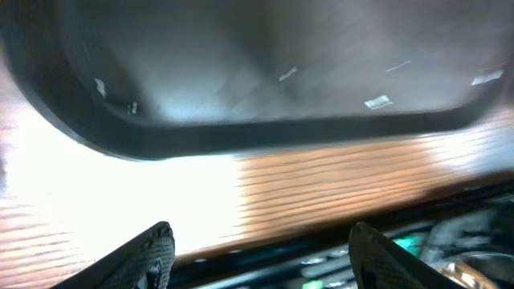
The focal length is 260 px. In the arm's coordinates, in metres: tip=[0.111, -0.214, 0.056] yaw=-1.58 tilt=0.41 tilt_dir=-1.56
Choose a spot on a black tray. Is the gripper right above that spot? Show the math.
Black tray: at (163, 79)
Going straight down, the gripper lands at: (211, 155)
Offset right in the image ≈ -0.020 m
Offset up in the image ≈ 0.045 m
Image right, in the arm's axes = (cos(yaw), sin(yaw)) = (cos(-1.58), sin(-1.58)) = (-0.009, -1.000)
Image up, in the arm's axes = (-sin(yaw), cos(yaw)) = (1.000, -0.009)
Move = offset right × image right + offset up × image up = -0.020 × (-0.009, -1.000) + 0.045 × (1.000, -0.009) = (0.045, 0.020) m
Goal = tip + move = (0.111, -0.214) + (0.045, 0.020) = (0.156, -0.194) m
Distance to move = √(0.045² + 0.020²) = 0.049 m
Lined up (within 0.02 m)? 0.049 ≥ 0.02, so no
